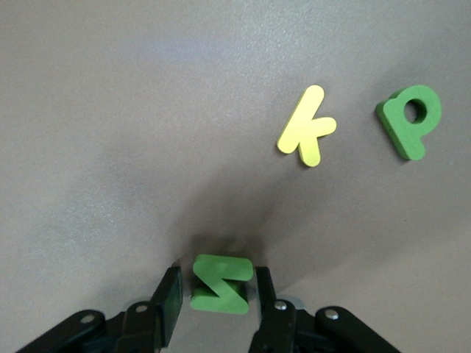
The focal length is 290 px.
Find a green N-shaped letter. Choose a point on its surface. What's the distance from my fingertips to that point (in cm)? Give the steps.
Where the fingertips would meet: at (218, 281), depth ≈ 16.4 cm
Green N-shaped letter: at (223, 297), depth ≈ 15.0 cm
Forward = object depth − fingertip depth = 15.0 − 16.4 = -1.4 cm
Right of the fingertips ≈ 0.4 cm
Down from the fingertips ≈ 0.4 cm
Straight-line distance = √(forward² + right² + down²) = √((-1.4)² + 0.4² + 0.4²) = 1.5 cm
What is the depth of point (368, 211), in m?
0.15
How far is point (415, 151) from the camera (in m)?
0.13
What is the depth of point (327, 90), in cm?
13.7
